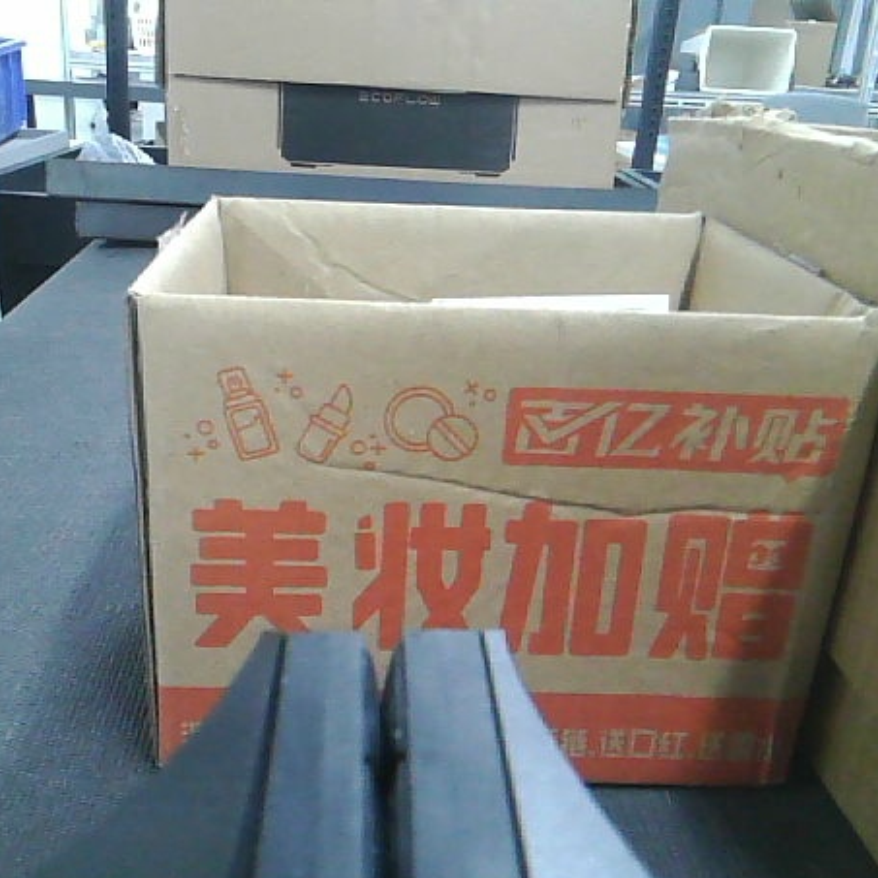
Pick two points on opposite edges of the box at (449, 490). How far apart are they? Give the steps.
Real size ≈ 21.2 cm
Endpoints: (139, 480), (854, 505)
Size in pixels = √((854 - 139)² + (505 - 480)²) = 715 px
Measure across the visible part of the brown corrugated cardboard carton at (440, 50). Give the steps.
Real size ≈ 48.4 cm
Endpoints: (167, 50), (625, 50)
Size in pixels = 625 - 167 = 458 px
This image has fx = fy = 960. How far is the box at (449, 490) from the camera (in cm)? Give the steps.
Distance from the camera = focal length · real size / size in pixels = 960 · 21.2 / 715 = 28.5 cm
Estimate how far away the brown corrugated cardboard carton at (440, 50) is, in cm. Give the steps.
Distance from the camera = focal length · real size / size in pixels = 960 · 48.4 / 458 = 101.4 cm
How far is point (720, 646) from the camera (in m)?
0.302
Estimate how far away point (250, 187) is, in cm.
101.1
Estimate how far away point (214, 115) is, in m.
1.046
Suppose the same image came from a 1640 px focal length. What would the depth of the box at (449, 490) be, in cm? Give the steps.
Distance from the camera = focal length · real size / size in pixels = 1640 · 21.2 / 715 = 48.6 cm
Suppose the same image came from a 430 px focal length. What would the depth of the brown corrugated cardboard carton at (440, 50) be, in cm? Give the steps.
Distance from the camera = focal length · real size / size in pixels = 430 · 48.4 / 458 = 45.4 cm
